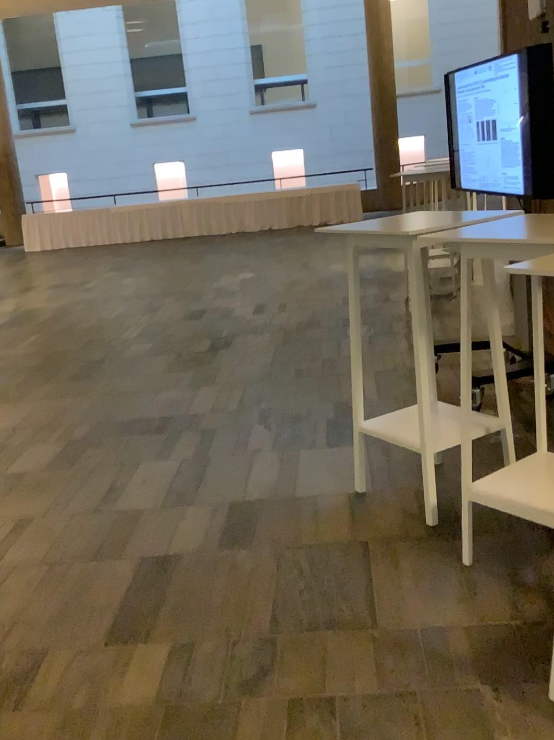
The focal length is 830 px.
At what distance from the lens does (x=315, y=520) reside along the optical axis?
348 centimetres

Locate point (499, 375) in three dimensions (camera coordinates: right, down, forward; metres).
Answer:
(0.78, 0.02, 2.91)

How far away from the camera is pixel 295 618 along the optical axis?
2784 millimetres

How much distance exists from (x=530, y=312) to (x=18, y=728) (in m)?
2.09

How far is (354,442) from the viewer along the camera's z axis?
357 cm

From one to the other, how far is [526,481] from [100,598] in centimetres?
156

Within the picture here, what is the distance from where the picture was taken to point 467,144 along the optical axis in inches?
193

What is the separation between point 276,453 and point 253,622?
154 centimetres

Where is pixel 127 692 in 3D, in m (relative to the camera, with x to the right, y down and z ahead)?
(-0.44, 0.94, 2.49)

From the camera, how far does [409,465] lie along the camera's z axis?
3.83 meters

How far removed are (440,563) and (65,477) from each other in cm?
207

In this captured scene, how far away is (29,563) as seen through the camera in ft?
11.0

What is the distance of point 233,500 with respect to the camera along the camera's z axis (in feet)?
12.4

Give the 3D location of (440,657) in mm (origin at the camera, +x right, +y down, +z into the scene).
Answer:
(481, 841, 2493)

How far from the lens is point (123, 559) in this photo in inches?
130

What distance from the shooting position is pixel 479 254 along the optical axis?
2.71 m
